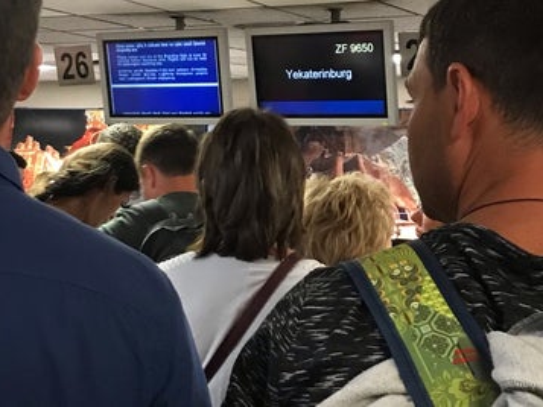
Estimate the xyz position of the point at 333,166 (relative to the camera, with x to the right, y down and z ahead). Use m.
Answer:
(0.72, -0.43, 11.13)

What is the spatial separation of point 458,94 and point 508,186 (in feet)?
0.41

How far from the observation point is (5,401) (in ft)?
3.79

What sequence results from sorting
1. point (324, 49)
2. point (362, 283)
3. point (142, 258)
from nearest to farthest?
1. point (362, 283)
2. point (142, 258)
3. point (324, 49)

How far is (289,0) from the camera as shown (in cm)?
666

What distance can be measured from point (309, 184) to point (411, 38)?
349 cm

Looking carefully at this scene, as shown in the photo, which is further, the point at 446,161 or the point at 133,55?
the point at 133,55

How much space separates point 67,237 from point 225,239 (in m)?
1.15

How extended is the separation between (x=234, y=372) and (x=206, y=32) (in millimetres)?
5340

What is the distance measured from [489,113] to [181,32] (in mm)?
5319

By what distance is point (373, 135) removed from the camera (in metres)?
10.9

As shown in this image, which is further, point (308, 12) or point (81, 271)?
point (308, 12)

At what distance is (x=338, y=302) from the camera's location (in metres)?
1.05

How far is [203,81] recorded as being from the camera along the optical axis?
6.40 meters

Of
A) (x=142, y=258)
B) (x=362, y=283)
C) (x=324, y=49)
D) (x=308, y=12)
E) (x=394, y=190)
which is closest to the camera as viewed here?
(x=362, y=283)

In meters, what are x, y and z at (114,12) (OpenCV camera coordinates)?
(-1.20, -1.46, 7.27)

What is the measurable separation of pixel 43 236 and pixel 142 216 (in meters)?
2.35

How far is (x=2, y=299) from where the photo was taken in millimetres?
1164

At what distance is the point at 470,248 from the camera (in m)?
1.06

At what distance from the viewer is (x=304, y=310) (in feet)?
3.51

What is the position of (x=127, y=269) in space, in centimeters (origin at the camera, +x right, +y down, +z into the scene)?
(-19, 9, 125)

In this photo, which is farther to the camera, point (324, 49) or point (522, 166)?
point (324, 49)

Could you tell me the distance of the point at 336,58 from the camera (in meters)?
5.90
